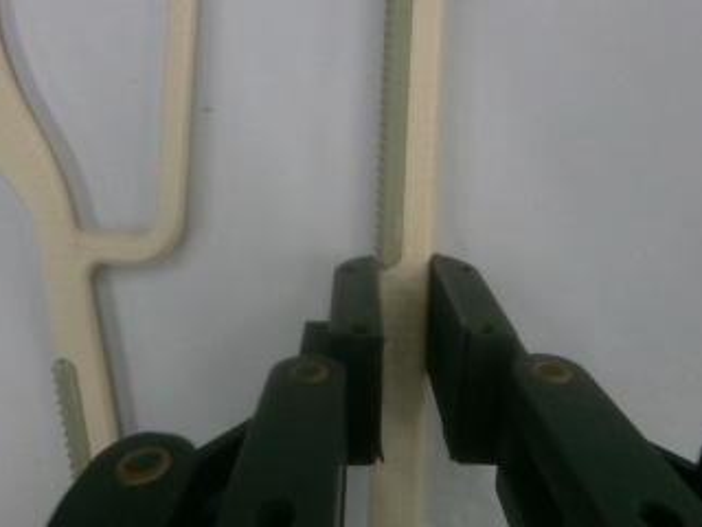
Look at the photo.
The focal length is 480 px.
### Camera-to-spot at <453, 288> range? Answer in cm.
~8.3 cm.

### Would the spot at <670, 319> be more than 5 cm from the camera in this shot?
Yes.

### The spot at <374, 343> or the spot at <220, 108>: which one is farther away from the camera?
The spot at <220, 108>.

### Distance of the spot at <553, 124> from the lens? Answer in cm.
~11.6 cm.

### What distance separates the spot at <207, 350> from the camera? Answer in cm.
~11.9 cm.

### please estimate depth for the spot at <156, 304>
Answer in cm.
~11.9 cm.

